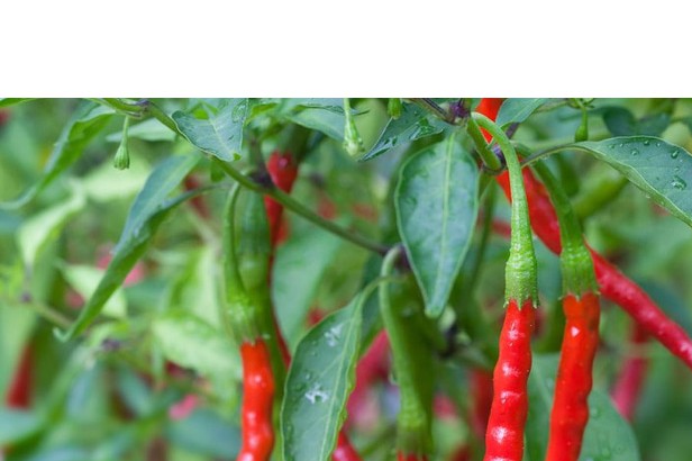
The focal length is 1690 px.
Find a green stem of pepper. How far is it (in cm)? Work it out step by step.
Position in the image: (407, 359)
Endpoints: (393, 249), (420, 455)
Size in the image = sqrt((420 - 393)^2 + (455 - 249)^2) = 208 px
Actual size ≈ 6.6 cm
Depth = focal length * actual size / size in the image = 1690 * 6.6 / 208 = 53.6 cm
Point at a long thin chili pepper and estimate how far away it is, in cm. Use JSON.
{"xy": [567, 423], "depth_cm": 50.4}
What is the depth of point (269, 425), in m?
0.53
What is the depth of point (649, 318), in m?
0.52
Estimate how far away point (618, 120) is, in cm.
54.3
